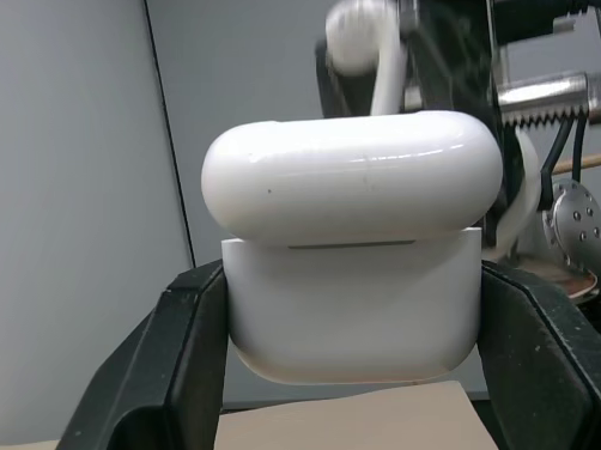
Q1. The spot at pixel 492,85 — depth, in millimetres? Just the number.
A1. 145

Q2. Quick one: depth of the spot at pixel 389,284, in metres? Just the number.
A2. 0.087

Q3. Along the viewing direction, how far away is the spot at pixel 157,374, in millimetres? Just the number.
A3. 62

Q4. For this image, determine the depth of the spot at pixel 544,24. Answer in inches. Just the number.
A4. 6.1

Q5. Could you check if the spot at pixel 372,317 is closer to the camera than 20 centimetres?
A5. Yes

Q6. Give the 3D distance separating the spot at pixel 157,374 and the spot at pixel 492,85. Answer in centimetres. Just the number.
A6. 12.9

